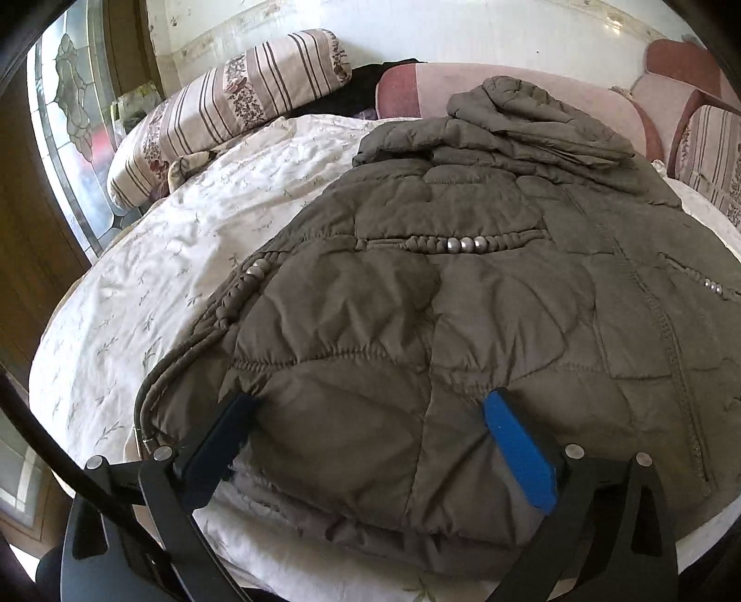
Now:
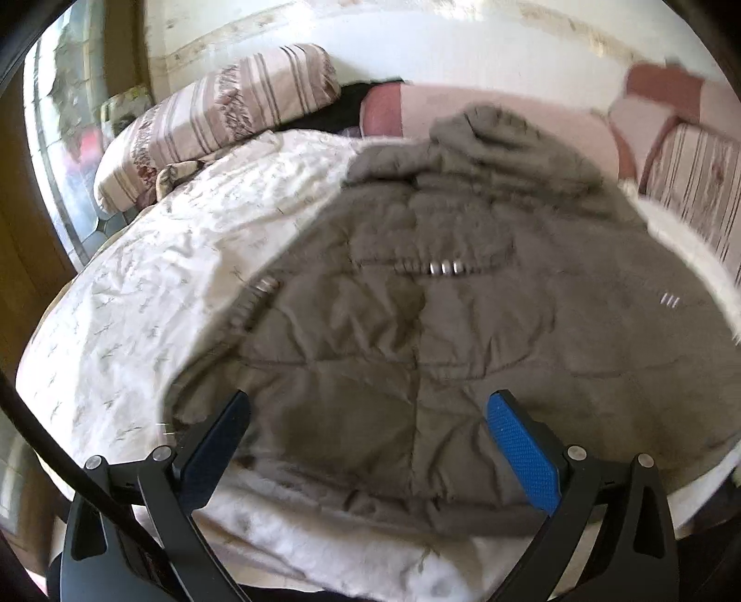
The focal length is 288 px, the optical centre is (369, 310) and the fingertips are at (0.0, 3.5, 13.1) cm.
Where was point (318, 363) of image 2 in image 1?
[308, 363]
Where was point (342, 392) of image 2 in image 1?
[334, 400]
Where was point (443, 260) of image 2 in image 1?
[462, 236]
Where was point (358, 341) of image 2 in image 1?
[357, 335]
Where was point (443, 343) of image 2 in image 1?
[459, 339]
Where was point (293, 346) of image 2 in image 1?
[281, 341]
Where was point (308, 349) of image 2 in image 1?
[297, 346]
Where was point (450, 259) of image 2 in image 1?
[471, 234]
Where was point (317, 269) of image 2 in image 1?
[315, 247]
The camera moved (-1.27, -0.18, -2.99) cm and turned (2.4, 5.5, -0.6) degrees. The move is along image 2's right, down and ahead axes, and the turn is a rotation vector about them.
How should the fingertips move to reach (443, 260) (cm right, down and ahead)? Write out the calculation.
In image 1: (462, 236)
Lens distortion: too large to triangulate
Estimated depth ≈ 20.4 cm
Right of the camera ≈ 5.5 cm
Down from the camera ≈ -3.7 cm
Offset = (right, down, depth) - fingertips = (5.5, -3.7, 20.4) - (0.0, 3.5, 13.1) = (5.5, -7.2, 7.3) cm
Would the fingertips close on that exact spot? no
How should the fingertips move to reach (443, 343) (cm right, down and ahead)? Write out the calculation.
In image 1: (459, 339)
Lens distortion: too large to triangulate
Estimated depth ≈ 14.7 cm
Right of the camera = (x - centre x) × depth / focal length = (443 - 369) × 14.7 / 288 = 3.8 cm
Down from the camera = (y - centre y) × depth / focal length = (343 - 310) × 14.7 / 288 = 1.7 cm
Offset = (right, down, depth) - fingertips = (3.8, 1.7, 14.7) - (0.0, 3.5, 13.1) = (3.8, -1.8, 1.6) cm
Would the fingertips close on that exact spot? no
